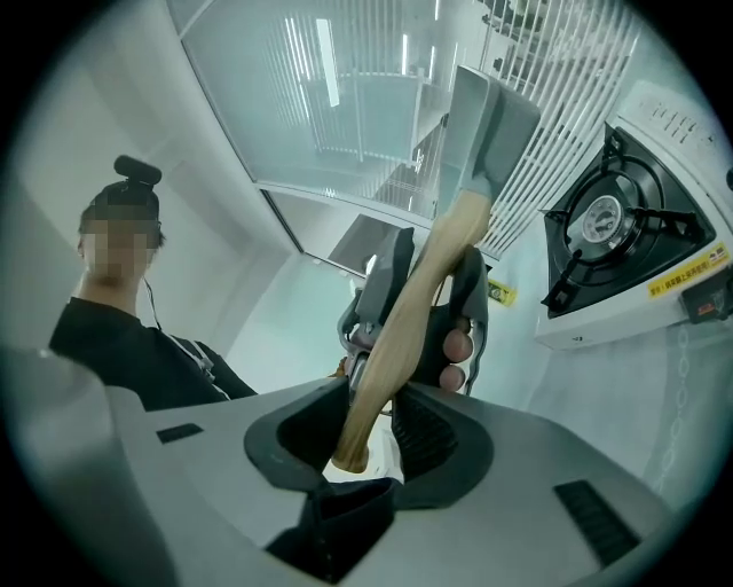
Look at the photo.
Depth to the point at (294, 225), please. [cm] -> 153.8 cm
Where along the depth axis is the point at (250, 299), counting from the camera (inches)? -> 75.1 in
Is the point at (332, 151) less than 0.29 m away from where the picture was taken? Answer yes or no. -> no
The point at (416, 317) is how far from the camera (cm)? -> 9.0 cm
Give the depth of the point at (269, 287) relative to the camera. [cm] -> 172.8 cm
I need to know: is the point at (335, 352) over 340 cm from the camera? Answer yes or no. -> no
